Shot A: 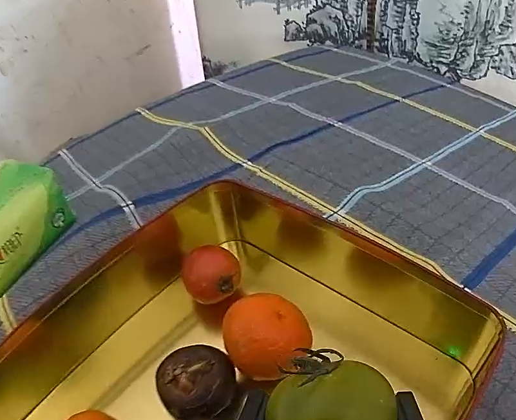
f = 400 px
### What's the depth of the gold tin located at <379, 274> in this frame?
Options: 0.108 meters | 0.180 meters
0.180 meters

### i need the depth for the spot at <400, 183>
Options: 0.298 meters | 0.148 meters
0.298 meters

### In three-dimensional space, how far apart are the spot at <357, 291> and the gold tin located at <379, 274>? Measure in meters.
0.023 meters

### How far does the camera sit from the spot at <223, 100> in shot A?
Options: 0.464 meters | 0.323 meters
0.464 meters

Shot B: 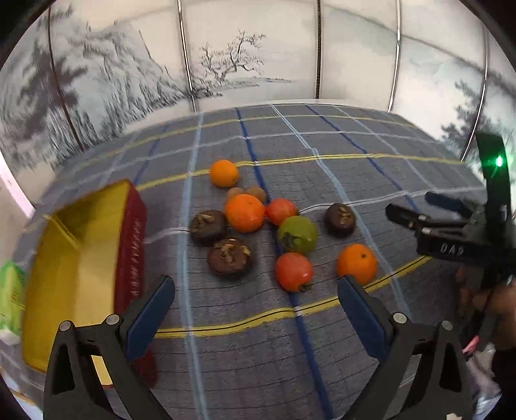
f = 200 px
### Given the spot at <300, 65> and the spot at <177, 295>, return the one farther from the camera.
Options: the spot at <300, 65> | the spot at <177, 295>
the spot at <300, 65>

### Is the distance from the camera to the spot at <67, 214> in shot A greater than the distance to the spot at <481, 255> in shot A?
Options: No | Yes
Yes

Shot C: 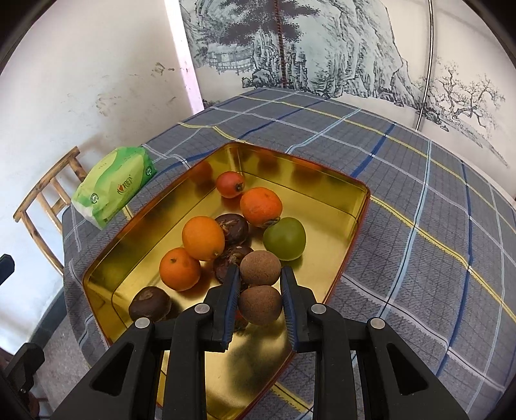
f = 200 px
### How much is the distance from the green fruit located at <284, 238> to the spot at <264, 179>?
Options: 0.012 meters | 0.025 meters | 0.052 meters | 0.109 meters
0.109 meters

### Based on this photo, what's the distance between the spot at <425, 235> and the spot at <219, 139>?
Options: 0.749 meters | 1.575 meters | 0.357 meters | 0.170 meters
0.357 meters

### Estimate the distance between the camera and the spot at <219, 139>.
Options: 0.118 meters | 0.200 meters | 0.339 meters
0.339 meters

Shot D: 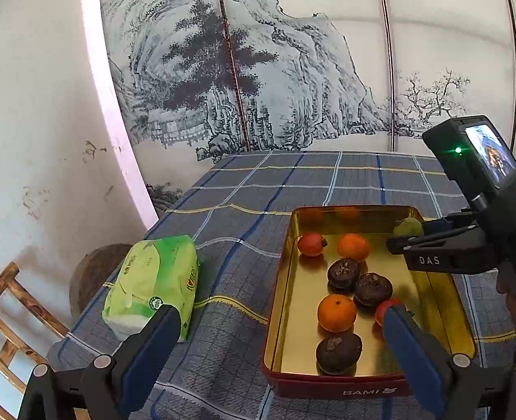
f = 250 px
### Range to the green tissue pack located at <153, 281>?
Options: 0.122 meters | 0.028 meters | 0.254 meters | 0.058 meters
0.254 meters

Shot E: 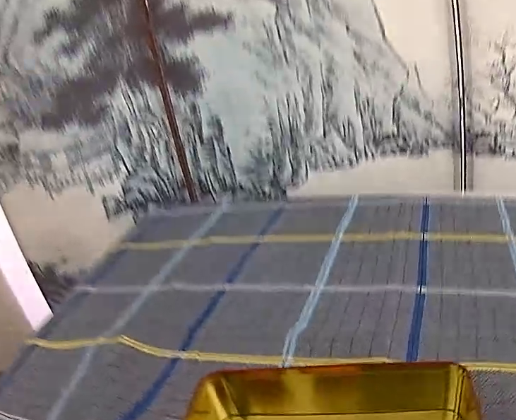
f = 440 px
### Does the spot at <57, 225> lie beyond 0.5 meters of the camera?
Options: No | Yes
Yes

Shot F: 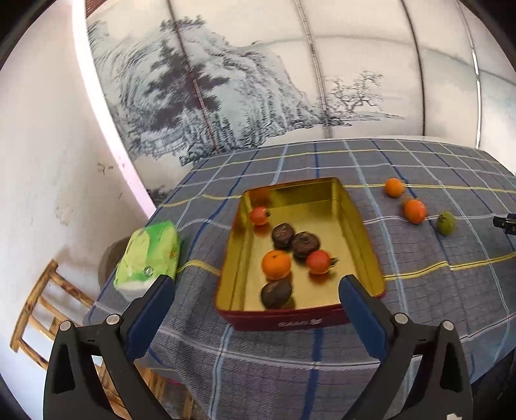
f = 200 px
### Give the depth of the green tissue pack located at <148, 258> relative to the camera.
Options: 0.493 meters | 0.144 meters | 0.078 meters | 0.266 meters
0.266 meters

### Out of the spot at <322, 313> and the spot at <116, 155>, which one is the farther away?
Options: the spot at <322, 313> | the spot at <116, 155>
the spot at <116, 155>

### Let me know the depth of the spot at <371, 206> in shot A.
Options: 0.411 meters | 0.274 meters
0.274 meters

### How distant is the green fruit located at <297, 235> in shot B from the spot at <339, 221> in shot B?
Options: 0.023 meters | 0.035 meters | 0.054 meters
0.054 meters

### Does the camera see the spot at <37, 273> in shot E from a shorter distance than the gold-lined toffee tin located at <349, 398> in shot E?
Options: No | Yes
No

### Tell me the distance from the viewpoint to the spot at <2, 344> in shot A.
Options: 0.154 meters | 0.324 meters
0.154 meters

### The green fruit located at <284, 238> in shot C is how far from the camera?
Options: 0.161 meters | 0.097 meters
0.161 meters

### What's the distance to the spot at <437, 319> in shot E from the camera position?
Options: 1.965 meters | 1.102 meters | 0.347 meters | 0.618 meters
0.347 meters

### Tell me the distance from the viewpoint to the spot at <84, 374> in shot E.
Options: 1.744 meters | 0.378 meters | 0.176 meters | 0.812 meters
0.378 meters

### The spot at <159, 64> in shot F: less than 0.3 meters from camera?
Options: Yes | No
No

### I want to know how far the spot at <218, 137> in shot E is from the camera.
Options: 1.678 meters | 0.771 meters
0.771 meters

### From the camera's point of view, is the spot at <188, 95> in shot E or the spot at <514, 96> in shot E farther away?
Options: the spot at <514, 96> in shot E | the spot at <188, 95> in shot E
the spot at <188, 95> in shot E

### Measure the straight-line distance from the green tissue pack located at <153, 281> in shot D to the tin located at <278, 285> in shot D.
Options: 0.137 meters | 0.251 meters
0.137 meters

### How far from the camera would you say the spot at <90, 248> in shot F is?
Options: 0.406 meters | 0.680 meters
0.680 meters

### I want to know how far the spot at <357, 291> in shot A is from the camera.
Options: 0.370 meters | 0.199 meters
0.199 meters

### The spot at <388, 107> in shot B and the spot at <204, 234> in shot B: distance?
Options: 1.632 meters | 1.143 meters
1.143 meters

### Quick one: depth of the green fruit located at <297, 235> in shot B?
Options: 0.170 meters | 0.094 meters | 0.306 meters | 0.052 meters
0.170 meters

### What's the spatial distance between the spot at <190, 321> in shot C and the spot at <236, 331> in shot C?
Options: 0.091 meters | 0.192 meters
0.091 meters

